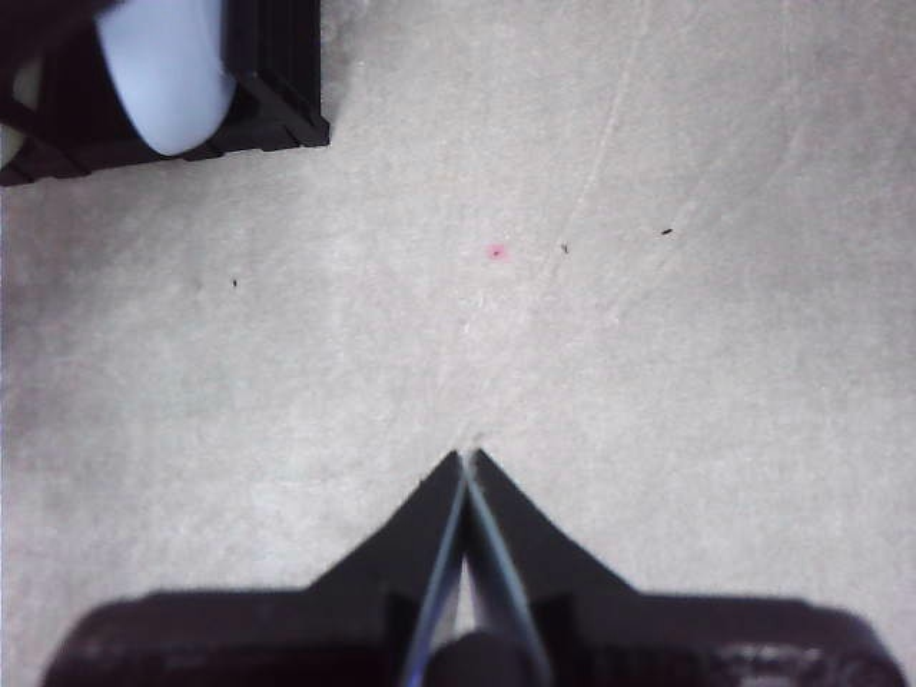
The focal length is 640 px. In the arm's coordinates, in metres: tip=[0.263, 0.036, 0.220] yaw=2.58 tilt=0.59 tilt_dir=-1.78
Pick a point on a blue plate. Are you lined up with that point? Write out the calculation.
Blue plate: pixel (165, 73)
Going straight down, the gripper lands at: (554, 464)
Error right in the image ≈ -0.146 m
Error up in the image ≈ 0.155 m
Image right, in the arm's axes = (cos(yaw), sin(yaw)) = (cos(2.58), sin(2.58)) = (-0.846, 0.533)
Image up, in the arm's axes = (-sin(yaw), cos(yaw)) = (-0.533, -0.846)
Move = error right × image right + error up × image up = -0.146 × (-0.846, 0.533) + 0.155 × (-0.533, -0.846) = (0.041, -0.209) m
Target = tip + move = (0.263, 0.036) + (0.041, -0.209) = (0.304, -0.173) m
Distance to move = √(0.041² + (-0.209)²) = 0.213 m
Lined up (within 0.02 m)? 0.213 ≥ 0.02, so no
